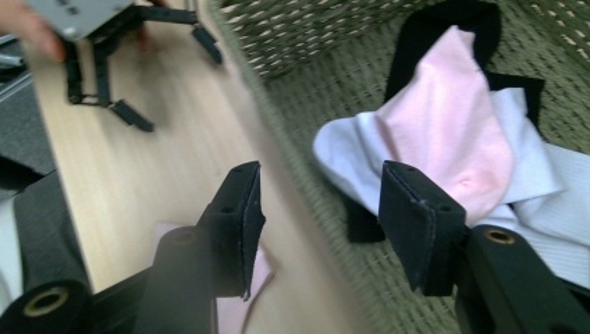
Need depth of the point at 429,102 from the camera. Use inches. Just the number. 8.3
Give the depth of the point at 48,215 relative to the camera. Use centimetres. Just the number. 37.7
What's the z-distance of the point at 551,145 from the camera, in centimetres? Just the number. 22.8
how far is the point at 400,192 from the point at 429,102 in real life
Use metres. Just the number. 0.148
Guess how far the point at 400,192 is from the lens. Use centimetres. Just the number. 8.7
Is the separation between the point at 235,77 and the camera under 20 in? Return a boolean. True
